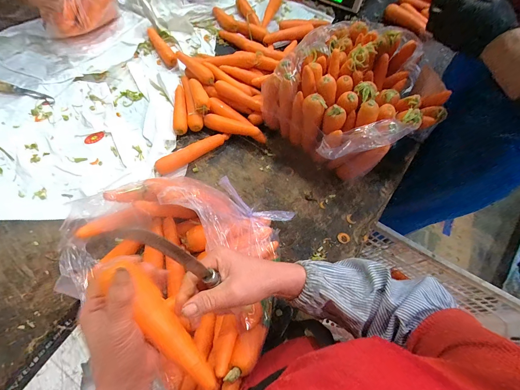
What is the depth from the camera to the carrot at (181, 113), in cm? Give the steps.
Edges: (179, 84), (179, 135)
Physical span across the line of sight ≈ 13.2 cm
Span in the image = 135 − 84 = 51 px
Focal length ≈ 260 px
Distance from the camera = focal length × physical span / span in the image = 260 × 13.2 / 51 = 67.3 cm
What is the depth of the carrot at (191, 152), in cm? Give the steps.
Edges: (155, 170), (228, 136)
Physical span across the line of sight ≈ 19.2 cm
Span in the image = √((228 − 155)² + (170 − 136)²) = 81 px
Distance from the camera = focal length × physical span / span in the image = 260 × 19.2 / 81 = 61.6 cm
